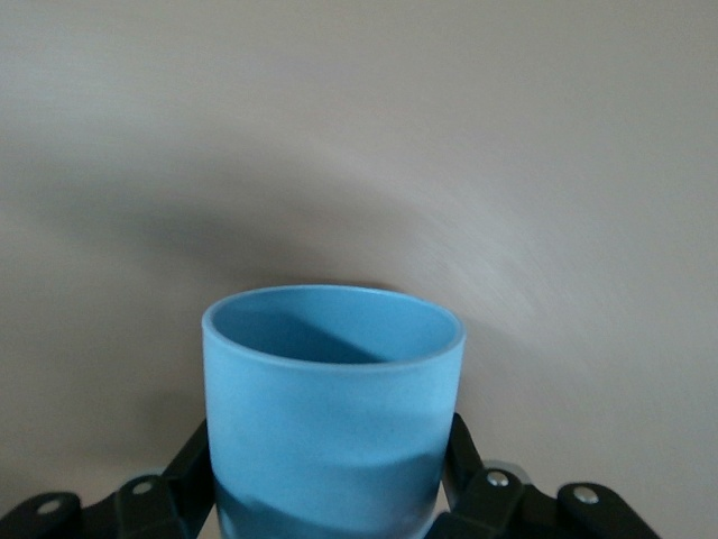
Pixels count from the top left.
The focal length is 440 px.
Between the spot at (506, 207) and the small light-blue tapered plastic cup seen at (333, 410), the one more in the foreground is the small light-blue tapered plastic cup seen at (333, 410).
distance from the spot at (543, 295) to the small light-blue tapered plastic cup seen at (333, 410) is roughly 11.4 centimetres
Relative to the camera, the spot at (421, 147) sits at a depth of 17.1 centimetres.
